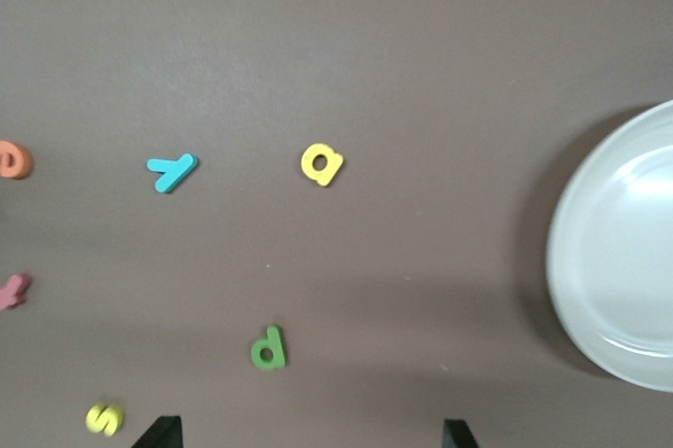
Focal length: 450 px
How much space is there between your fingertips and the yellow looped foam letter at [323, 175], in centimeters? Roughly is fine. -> It's 19 cm.
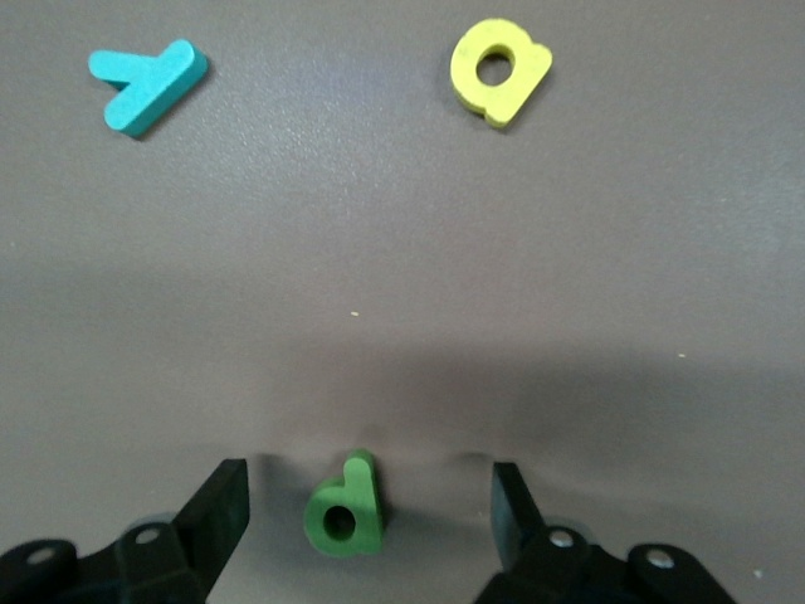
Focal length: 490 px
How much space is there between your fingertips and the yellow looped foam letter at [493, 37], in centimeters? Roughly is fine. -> It's 14 cm.
